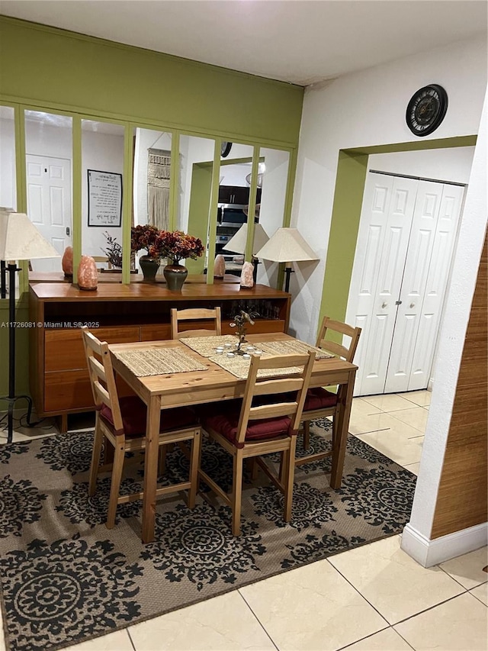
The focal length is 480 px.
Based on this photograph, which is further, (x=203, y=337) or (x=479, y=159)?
(x=203, y=337)

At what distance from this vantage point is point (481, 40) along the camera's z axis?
111 inches

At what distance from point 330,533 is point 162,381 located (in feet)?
4.05

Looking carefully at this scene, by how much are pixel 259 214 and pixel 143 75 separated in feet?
4.76

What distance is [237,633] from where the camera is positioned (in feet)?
6.38

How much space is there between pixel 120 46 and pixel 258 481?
10.4 ft

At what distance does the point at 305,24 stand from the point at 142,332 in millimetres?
2266

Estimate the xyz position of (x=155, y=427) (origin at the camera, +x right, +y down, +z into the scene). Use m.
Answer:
(-0.42, 0.49, 2.30)

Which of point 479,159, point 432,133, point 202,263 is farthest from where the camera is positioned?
point 202,263

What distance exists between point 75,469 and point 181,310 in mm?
1202

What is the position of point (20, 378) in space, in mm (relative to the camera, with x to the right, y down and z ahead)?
(-1699, 407, 3668)

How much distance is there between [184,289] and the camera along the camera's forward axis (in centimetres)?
392

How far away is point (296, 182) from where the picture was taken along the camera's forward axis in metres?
4.41

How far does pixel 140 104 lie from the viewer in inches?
143

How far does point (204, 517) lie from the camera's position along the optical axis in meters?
2.64

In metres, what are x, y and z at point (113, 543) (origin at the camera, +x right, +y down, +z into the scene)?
(-0.64, 1.07, 2.38)

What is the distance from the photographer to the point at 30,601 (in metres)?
2.01

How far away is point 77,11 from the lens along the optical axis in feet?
9.61

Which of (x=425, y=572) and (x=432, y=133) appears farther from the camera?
(x=432, y=133)

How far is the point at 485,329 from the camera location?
88.1 inches

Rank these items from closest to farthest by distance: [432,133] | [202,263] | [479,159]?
[479,159]
[432,133]
[202,263]

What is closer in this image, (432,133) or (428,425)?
(428,425)

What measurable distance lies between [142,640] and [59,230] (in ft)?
8.94
